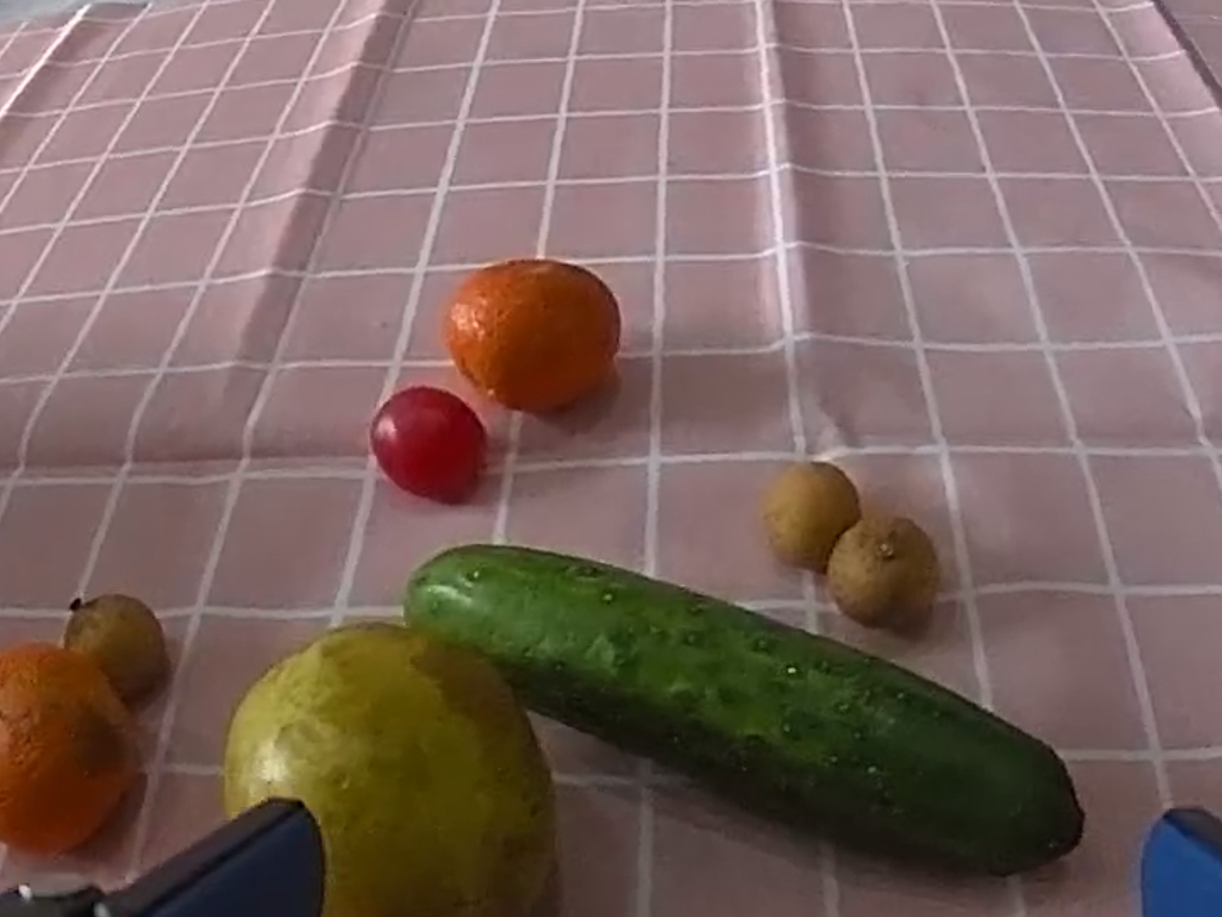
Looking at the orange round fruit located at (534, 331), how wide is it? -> ~4.7 centimetres.
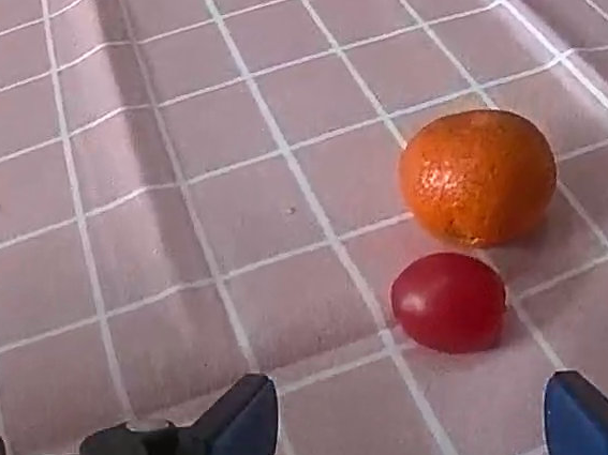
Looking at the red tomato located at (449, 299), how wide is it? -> ~3.2 centimetres.
